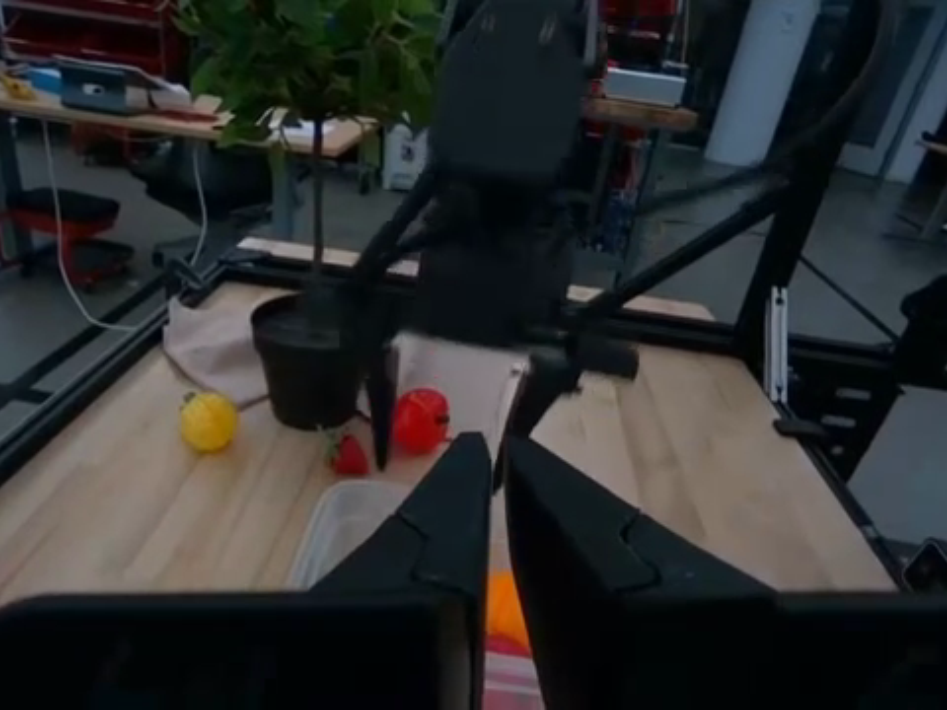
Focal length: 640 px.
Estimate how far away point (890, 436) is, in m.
2.461
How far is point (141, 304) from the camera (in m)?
2.591
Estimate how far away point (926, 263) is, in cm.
458.3
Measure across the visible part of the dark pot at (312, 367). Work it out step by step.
Actual size ≈ 13.8 cm
Opposite edges: (293, 295), (329, 427)
Size in pixels = √((329 − 293)² + (427 − 295)²) = 137 px
